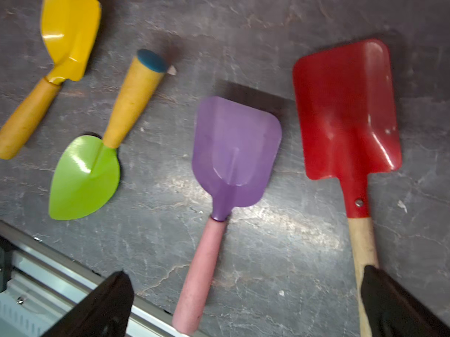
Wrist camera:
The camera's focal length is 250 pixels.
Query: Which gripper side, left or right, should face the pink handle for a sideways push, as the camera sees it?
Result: left
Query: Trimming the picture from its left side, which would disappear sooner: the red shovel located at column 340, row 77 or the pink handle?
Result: the pink handle
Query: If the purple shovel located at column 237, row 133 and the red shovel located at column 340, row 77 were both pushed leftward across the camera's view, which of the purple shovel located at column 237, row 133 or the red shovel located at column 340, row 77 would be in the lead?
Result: the purple shovel
